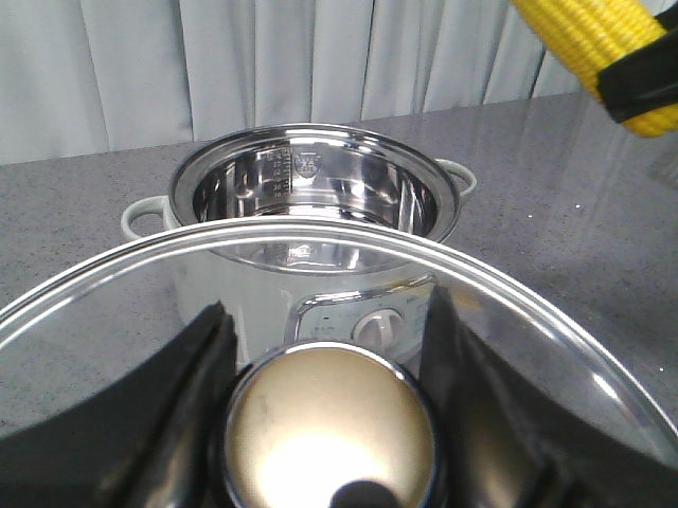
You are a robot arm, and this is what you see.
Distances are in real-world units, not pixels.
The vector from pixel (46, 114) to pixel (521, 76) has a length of 81.1 cm.
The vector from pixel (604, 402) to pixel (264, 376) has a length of 11.7 cm.
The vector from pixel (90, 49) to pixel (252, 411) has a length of 67.3 cm.
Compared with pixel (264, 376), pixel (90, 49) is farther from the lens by 54.7 cm.
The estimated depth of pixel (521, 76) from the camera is 100.3 cm.
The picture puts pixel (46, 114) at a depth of 67.1 cm.
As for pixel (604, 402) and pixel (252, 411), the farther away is pixel (604, 402).
